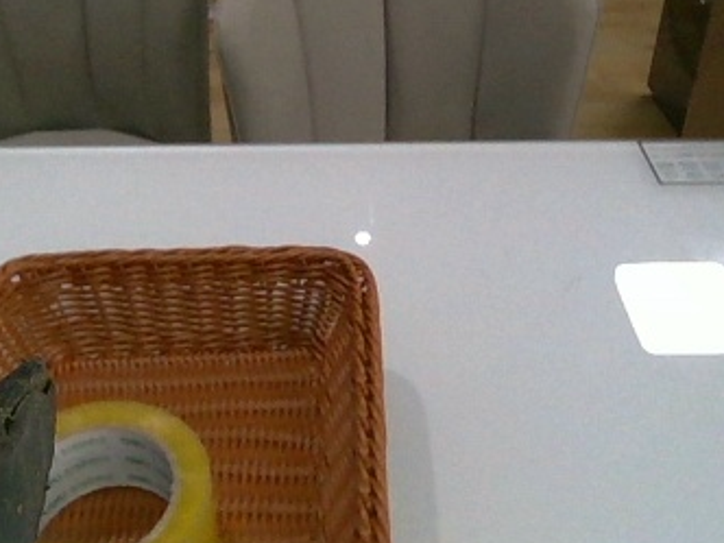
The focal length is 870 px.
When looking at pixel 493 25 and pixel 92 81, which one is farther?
pixel 92 81

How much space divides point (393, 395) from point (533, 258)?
0.645 ft

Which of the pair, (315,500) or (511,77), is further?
(511,77)

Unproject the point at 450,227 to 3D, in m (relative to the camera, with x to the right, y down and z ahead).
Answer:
(0.073, -0.037, 0.720)

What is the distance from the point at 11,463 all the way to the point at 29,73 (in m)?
1.368

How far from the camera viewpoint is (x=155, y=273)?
1.783ft

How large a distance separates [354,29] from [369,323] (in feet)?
2.202

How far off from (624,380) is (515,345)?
73 millimetres

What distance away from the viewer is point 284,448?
505 millimetres

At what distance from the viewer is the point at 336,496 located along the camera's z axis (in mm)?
462

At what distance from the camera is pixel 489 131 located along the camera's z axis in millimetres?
1126

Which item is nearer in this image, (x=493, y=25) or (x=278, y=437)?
(x=278, y=437)

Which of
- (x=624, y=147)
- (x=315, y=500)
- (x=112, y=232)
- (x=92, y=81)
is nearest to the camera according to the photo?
(x=315, y=500)

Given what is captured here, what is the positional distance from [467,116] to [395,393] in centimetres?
65.3

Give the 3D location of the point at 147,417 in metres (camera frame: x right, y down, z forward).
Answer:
(-0.110, 0.074, 0.449)

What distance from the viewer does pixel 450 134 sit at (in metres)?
1.149

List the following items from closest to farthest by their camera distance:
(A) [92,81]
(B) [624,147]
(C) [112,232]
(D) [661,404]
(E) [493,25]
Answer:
(D) [661,404] → (C) [112,232] → (B) [624,147] → (E) [493,25] → (A) [92,81]

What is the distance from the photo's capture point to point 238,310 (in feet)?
1.821

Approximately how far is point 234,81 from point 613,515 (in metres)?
0.680

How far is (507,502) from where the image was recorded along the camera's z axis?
0.495 m

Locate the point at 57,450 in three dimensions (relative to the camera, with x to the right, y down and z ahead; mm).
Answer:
(-155, 91, 447)

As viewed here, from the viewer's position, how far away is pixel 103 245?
26.94 inches

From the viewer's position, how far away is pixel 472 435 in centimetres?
53.0
